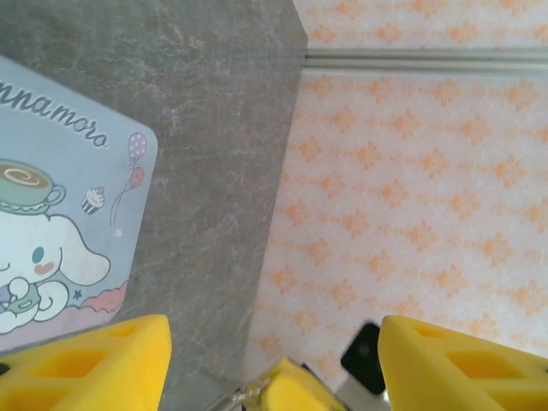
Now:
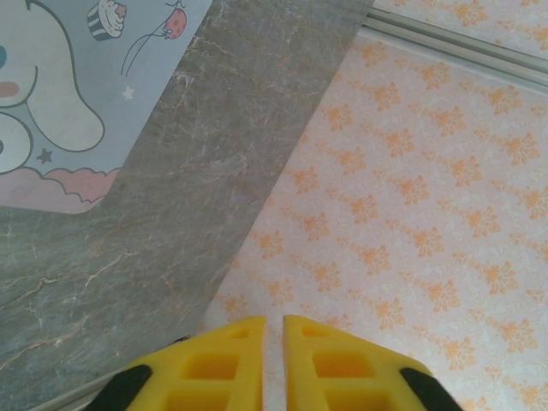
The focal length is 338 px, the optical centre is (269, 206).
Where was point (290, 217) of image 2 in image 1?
[294, 249]
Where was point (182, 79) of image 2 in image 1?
[159, 183]
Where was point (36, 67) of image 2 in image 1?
[60, 247]
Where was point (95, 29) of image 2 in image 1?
[88, 209]
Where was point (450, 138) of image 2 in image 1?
[411, 138]
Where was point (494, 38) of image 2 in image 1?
[417, 45]
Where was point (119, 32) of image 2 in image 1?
[102, 202]
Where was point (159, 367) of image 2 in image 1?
on the gripper
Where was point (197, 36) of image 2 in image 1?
[161, 149]
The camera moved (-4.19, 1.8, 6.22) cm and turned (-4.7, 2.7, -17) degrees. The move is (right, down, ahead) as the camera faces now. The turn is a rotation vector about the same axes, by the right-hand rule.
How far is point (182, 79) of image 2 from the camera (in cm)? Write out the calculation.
Match in image 1: (159, 183)
Lens distortion: small
Corrected for the turn = (159, 183) rotated by (4.7, -2.7, 17) degrees = (156, 120)
Shift in y = 120 - 79 = 41 px
Pixels from centre = 120 - 206 = -86 px
Depth = (focal length * move down - pixels from centre * move ahead) / shift = (338 * 1.8 - (-86) * 6.22) / 41 = (608.4 - (-534.92)) / 41 = 1143.32 / 41 = 27.9 cm
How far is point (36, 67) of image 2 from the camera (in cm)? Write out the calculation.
Match in image 1: (60, 247)
Lens distortion: small
Corrected for the turn = (60, 247) rotated by (4.7, -2.7, 17) degrees = (38, 153)
Shift in y = 153 - 67 = 86 px
Pixels from centre = 153 - 206 = -53 px
Depth = (focal length * move down - pixels from centre * move ahead) / shift = (338 * 1.8 - (-53) * 6.22) / 86 = (608.4 - (-329.66)) / 86 = 938.06 / 86 = 10.9 cm
